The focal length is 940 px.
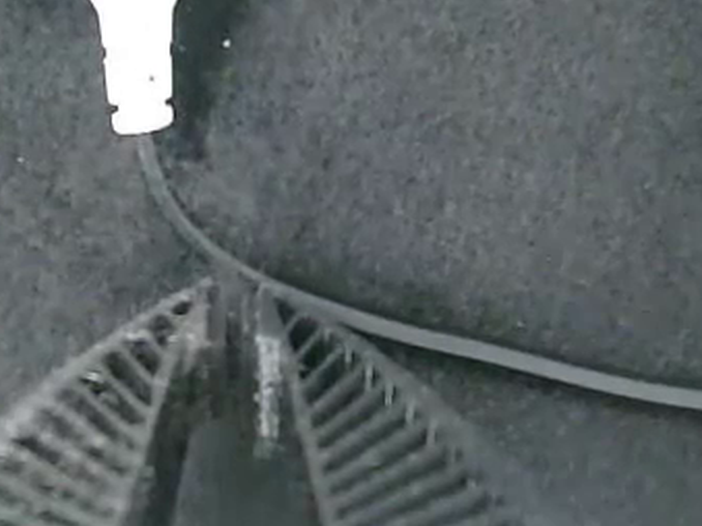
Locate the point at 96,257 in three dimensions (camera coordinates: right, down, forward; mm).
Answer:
(-37, -1, 133)

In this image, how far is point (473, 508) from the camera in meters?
0.09

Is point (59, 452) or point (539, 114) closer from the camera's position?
point (59, 452)

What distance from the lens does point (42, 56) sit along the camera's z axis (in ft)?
0.43

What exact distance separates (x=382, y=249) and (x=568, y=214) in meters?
0.03

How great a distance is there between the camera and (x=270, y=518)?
0.13 metres

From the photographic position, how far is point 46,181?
132 millimetres

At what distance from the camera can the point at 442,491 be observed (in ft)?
0.31

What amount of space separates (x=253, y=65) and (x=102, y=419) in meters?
0.06

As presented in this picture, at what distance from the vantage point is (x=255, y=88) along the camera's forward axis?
0.446 feet

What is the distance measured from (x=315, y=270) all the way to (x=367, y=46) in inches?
1.34

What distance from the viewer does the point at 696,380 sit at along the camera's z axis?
0.15 meters

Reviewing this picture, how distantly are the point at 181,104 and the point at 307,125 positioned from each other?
19mm

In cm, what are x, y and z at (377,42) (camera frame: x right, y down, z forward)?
(0.4, -3.3, 13.9)

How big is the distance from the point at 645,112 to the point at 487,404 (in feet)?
0.16

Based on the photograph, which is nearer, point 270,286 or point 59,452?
point 59,452

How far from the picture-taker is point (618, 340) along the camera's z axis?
0.14m

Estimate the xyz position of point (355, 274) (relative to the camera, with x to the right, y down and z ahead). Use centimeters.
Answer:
(0.1, 0.2, 13.8)

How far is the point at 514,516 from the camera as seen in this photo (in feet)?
0.30

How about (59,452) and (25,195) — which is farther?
(25,195)
